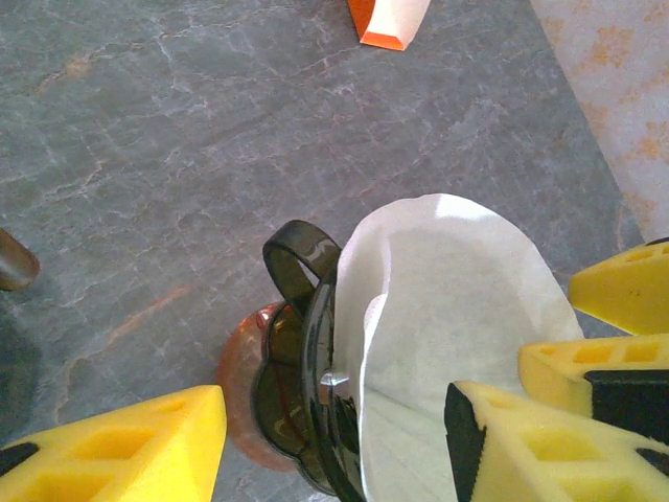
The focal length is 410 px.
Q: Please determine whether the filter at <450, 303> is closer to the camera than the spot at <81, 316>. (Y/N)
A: Y
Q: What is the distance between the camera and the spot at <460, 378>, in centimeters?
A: 15.8cm
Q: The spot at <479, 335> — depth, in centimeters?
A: 15.7cm
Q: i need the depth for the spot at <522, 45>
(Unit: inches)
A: 20.3in
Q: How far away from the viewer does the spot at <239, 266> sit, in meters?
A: 0.282m
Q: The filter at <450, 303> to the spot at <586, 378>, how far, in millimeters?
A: 54mm
